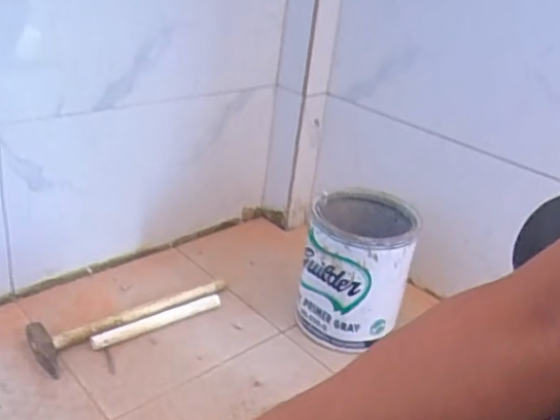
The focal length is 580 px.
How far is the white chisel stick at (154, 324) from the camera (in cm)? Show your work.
Edges: (90, 345), (220, 299)
True span ≈ 21.3 cm
Span in pixels = sqrt((220 - 90)^2 + (345 - 299)^2) = 138 px
Distance from the camera = focal length * true span / span in pixels = 580 * 21.3 / 138 = 89.5 cm
